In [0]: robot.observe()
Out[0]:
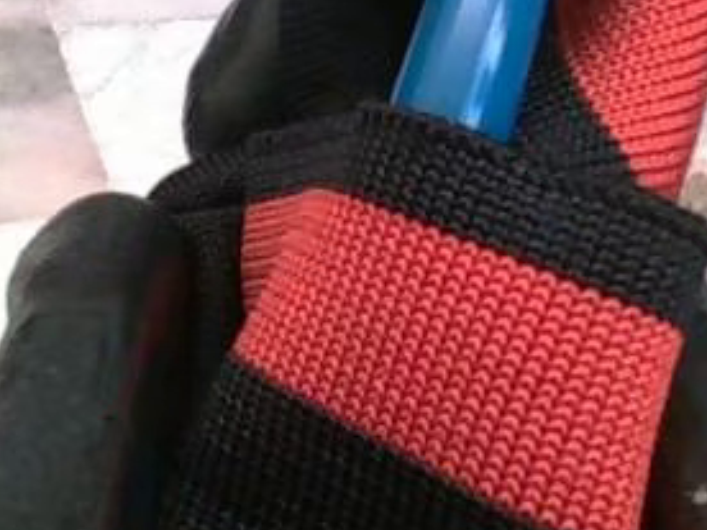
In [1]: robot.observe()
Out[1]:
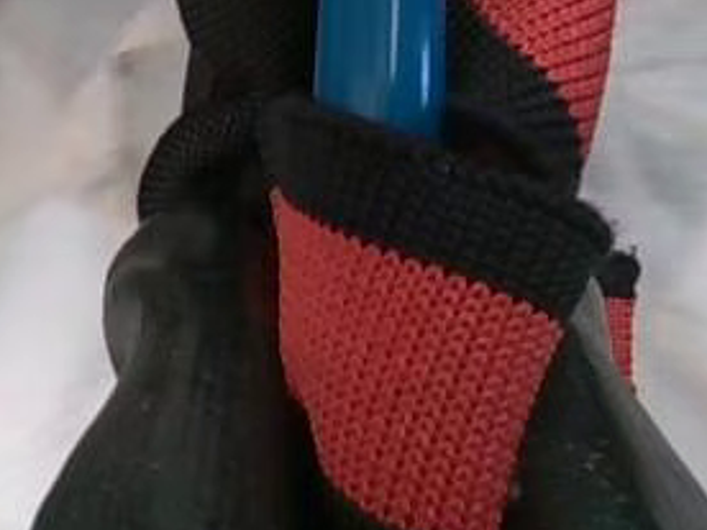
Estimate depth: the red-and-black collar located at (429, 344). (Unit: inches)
2.3
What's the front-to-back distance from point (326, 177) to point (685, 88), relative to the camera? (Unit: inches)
31.8
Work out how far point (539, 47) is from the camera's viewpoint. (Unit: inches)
2.8
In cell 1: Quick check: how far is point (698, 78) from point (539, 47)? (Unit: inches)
33.7
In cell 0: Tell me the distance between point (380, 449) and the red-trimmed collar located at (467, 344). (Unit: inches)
0.3
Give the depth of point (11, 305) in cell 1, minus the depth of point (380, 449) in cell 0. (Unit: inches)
31.3
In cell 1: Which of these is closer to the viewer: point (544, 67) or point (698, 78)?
point (544, 67)
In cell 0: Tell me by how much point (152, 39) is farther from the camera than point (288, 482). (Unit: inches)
37.3
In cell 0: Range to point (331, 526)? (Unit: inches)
2.5
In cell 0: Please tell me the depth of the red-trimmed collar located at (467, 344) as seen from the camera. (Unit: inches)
2.4
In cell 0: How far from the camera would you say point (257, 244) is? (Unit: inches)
3.3
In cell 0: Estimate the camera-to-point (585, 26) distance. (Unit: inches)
2.9
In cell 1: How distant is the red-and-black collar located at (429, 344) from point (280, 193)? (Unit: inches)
0.5
